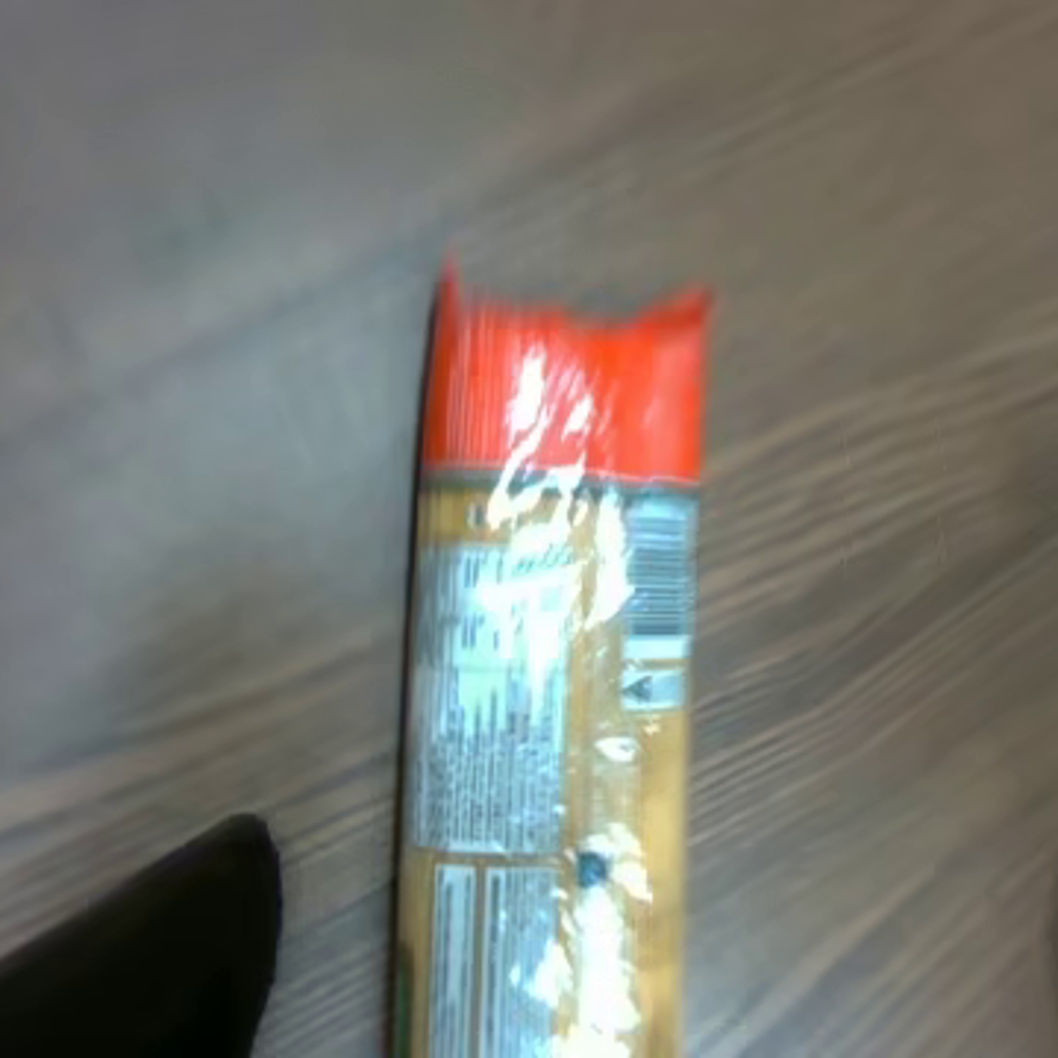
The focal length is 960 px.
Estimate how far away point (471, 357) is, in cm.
26.1
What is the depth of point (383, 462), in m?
0.284
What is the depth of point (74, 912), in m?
0.248
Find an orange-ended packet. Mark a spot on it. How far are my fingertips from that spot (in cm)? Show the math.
Where the fingertips would meet: at (646, 869), depth ~ 9.5 cm
Orange-ended packet: at (556, 489), depth ~ 26.2 cm
Forward = object depth - fingertip depth = 26.2 - 9.5 = 16.7 cm
Right of the fingertips ~ -2.6 cm
Down from the fingertips ~ -4.5 cm
Straight-line distance = sqrt(forward**2 + right**2 + down**2) = sqrt(16.7**2 + (-2.6)**2 + (-4.5)**2) = 17.5 cm
